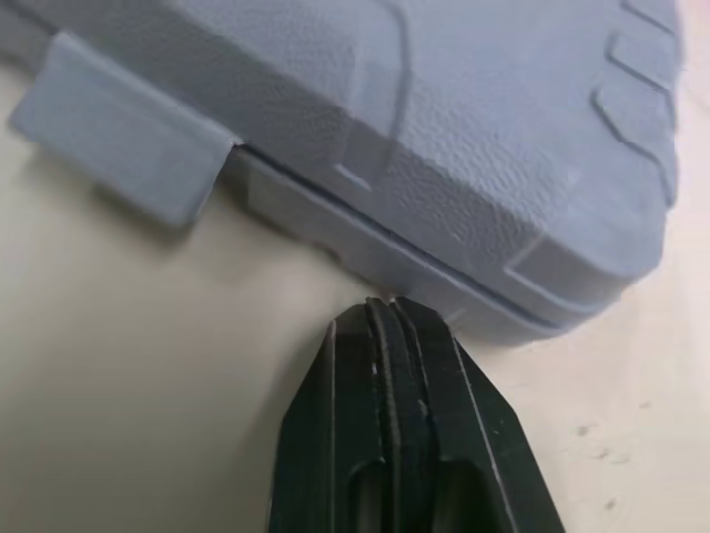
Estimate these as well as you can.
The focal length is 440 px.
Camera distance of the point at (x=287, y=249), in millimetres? around 98 mm
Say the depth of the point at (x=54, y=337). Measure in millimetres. around 79 mm
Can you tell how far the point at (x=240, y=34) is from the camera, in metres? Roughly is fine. around 0.07 m
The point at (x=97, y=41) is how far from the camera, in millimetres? around 76 mm
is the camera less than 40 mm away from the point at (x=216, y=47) no
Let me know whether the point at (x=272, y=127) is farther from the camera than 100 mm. no
